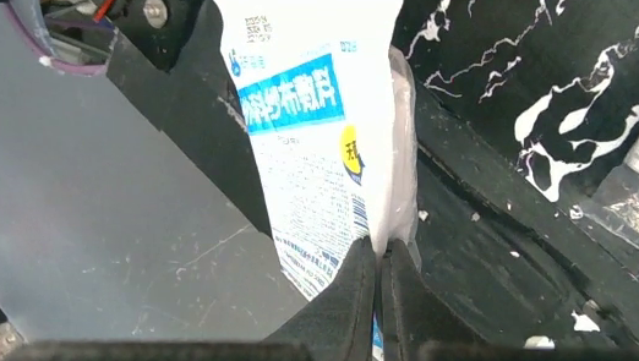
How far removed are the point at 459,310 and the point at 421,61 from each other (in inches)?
5.34

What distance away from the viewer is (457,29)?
24.3 centimetres

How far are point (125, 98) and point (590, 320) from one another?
1.116ft

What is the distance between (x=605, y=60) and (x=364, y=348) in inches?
7.37

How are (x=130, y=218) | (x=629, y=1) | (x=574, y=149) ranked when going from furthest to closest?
(x=130, y=218), (x=574, y=149), (x=629, y=1)

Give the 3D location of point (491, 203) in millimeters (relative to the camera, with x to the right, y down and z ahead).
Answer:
(87, 12, 261)

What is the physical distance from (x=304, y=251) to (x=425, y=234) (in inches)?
5.00

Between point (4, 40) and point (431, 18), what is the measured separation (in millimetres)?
397

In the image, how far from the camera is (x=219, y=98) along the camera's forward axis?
34.6cm

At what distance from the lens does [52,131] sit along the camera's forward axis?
1.559ft

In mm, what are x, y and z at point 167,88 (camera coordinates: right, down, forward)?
(-101, -62, 374)

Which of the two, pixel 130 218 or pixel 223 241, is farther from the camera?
pixel 130 218

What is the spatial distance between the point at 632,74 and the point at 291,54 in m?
0.15

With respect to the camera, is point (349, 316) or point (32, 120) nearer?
point (349, 316)

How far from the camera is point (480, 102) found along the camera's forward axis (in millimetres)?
245

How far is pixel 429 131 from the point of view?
27.0 centimetres

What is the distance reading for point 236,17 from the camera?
0.16 meters

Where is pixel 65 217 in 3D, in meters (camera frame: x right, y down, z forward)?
(-0.223, 0.033, 0.501)

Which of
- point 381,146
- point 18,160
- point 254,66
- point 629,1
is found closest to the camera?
point 381,146

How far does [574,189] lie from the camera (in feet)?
0.75

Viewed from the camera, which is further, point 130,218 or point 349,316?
point 130,218

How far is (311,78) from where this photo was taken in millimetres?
142

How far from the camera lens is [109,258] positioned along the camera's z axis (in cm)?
47.7
